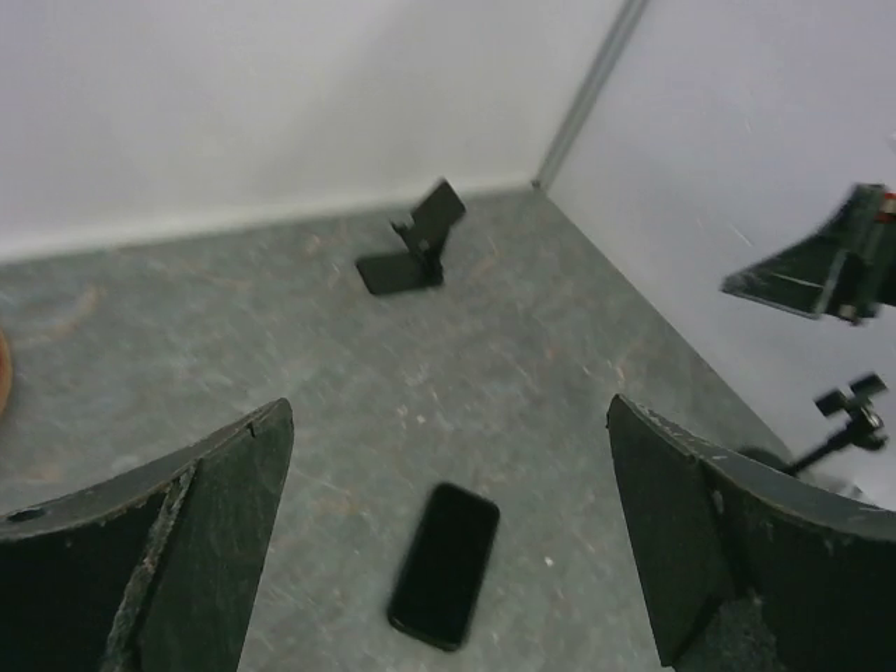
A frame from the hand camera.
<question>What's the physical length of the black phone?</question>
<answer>Roughly 148mm at its longest.</answer>
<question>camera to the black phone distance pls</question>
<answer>514mm, roughly.</answer>
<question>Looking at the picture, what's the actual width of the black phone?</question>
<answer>Looks like 75mm.</answer>
